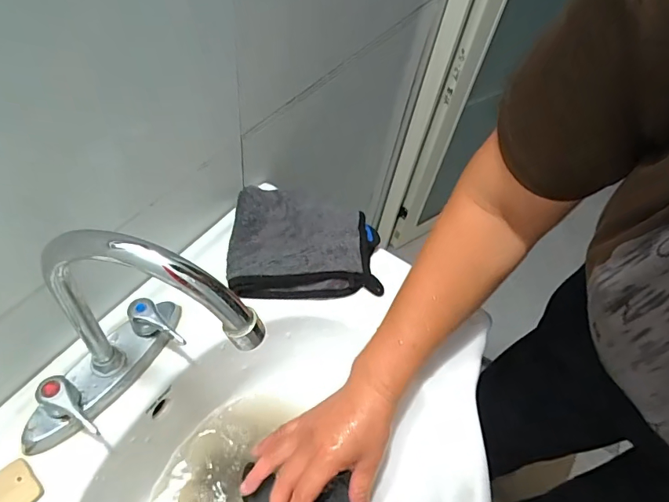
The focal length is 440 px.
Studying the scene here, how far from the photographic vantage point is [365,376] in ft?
1.410

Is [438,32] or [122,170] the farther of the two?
[438,32]

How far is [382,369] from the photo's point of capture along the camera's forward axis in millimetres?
418

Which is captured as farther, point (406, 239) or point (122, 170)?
point (406, 239)

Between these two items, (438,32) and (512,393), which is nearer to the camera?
(512,393)

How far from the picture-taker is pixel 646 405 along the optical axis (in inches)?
12.03

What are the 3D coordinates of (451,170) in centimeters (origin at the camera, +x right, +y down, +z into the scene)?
(35.8, -24.9, 139.4)

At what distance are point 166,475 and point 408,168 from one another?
1.035 meters

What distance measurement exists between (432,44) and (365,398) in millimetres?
832

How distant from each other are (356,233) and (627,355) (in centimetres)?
30.2

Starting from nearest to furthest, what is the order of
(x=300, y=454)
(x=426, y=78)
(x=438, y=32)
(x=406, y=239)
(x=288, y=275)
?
1. (x=300, y=454)
2. (x=288, y=275)
3. (x=438, y=32)
4. (x=426, y=78)
5. (x=406, y=239)

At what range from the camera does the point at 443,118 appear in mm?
1179

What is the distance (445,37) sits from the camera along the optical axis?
0.976 metres

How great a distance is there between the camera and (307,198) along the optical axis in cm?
108.1

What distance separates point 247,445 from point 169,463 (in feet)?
0.284

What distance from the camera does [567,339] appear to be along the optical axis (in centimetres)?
58.9

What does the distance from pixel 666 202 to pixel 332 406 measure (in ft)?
1.024

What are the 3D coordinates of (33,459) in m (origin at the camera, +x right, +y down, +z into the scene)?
(-0.261, 0.180, 0.365)

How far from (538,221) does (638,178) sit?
0.377ft

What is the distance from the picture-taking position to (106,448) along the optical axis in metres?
0.386

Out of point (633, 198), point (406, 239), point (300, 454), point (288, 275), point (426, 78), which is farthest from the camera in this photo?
point (406, 239)

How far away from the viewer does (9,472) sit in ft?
1.159

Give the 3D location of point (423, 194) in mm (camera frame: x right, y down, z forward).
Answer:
(276, -179, 1411)
